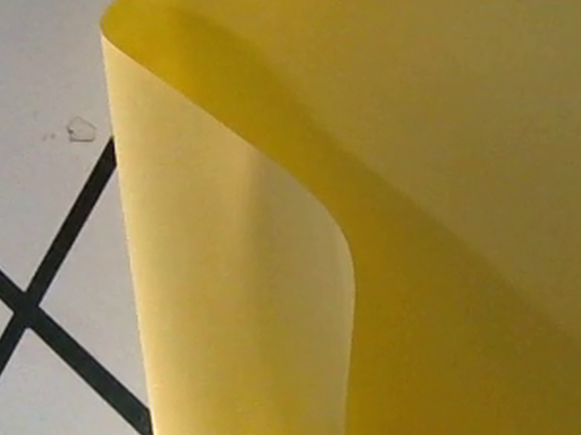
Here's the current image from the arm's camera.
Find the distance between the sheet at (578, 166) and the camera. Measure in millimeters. 91
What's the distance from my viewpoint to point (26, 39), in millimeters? 138
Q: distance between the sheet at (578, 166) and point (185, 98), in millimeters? 59
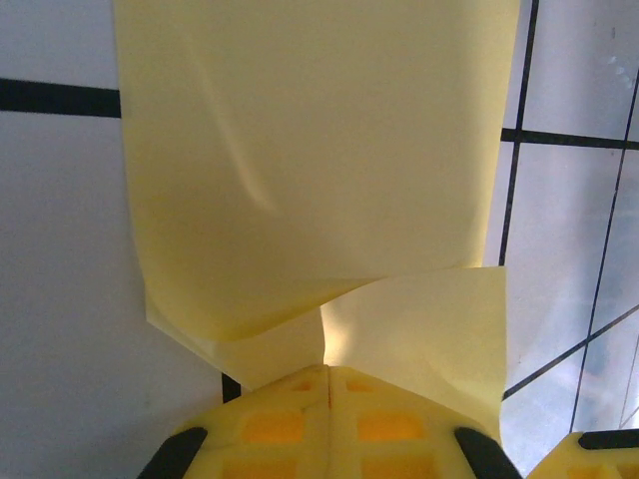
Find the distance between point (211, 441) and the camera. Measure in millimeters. 61
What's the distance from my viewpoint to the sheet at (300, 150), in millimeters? 78
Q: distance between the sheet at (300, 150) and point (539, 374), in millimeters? 162
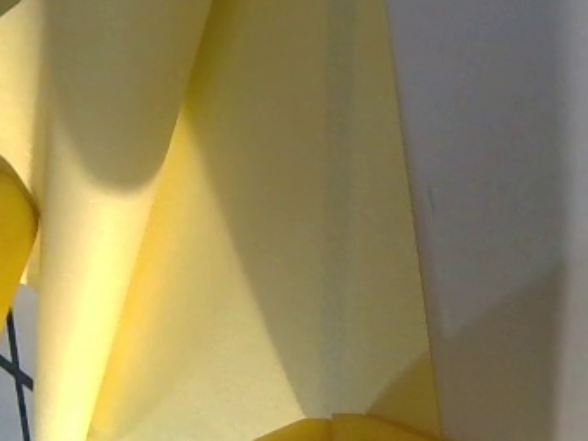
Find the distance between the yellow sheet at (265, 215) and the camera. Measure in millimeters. 94
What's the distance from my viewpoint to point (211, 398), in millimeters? 114
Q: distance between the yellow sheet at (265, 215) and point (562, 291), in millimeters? 42
